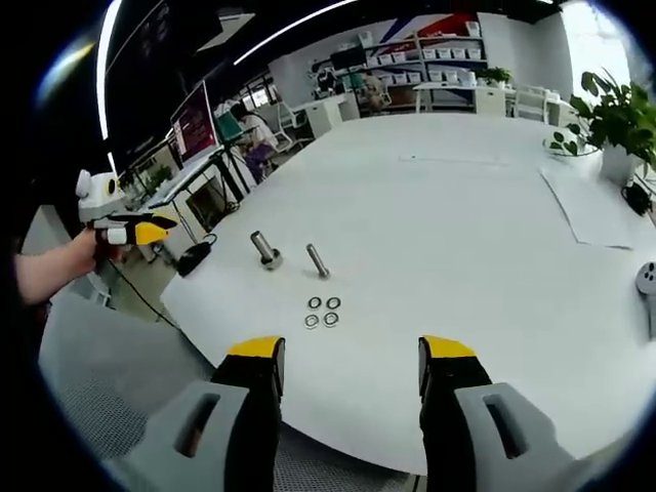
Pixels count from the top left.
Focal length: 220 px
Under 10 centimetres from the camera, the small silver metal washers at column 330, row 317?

No

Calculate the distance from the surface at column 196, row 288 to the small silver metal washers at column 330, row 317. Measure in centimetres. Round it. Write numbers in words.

Thirty-two centimetres

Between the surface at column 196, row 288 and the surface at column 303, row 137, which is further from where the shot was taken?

The surface at column 303, row 137

